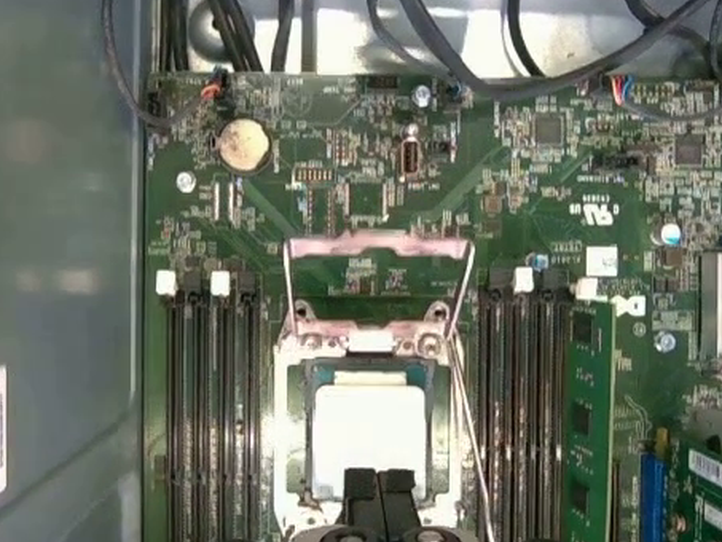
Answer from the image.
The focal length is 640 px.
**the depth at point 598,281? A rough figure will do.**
26 cm, roughly.

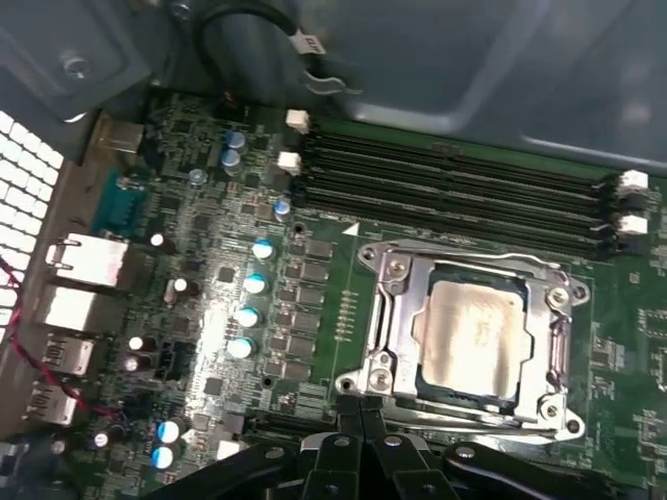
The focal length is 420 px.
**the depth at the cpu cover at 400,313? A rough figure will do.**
17 cm, roughly.

